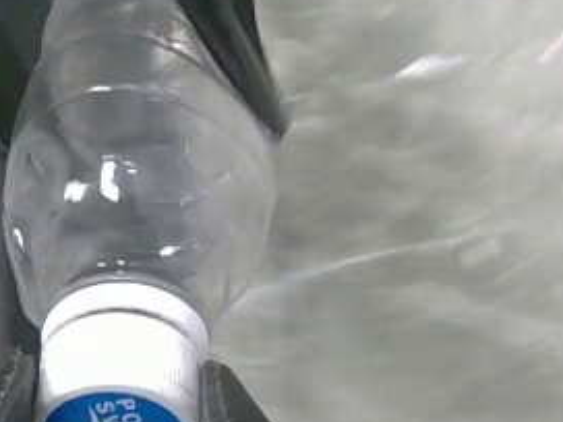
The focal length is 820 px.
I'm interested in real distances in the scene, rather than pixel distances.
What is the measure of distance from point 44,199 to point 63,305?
0.109 ft

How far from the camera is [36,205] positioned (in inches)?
6.69

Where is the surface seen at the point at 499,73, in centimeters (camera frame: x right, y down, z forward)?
(9.2, -5.8, 37.5)

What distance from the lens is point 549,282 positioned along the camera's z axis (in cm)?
35.4

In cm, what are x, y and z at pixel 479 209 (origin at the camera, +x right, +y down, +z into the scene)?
(8.3, 0.0, 36.7)

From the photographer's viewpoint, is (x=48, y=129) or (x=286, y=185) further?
(x=286, y=185)

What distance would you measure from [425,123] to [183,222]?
234 millimetres

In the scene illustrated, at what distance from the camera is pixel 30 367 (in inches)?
5.32

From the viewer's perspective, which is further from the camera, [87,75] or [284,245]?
[284,245]

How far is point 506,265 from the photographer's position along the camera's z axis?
36.0cm

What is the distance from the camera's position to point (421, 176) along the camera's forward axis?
1.237 ft

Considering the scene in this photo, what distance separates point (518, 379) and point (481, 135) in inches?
4.13

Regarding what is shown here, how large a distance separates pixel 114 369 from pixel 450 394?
0.831 feet

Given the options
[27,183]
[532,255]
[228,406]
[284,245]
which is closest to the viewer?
[228,406]

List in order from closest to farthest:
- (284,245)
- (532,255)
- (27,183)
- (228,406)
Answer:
(228,406)
(27,183)
(532,255)
(284,245)

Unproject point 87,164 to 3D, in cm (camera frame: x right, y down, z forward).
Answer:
(-4.0, -1.0, 16.7)

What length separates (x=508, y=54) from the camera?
14.79 inches

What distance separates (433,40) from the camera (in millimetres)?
386

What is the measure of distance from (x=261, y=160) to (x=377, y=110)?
0.199 meters

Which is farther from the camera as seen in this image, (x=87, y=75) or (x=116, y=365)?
(x=87, y=75)

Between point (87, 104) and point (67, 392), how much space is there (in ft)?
0.229

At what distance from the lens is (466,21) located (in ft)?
1.258

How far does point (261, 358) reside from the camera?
383 millimetres
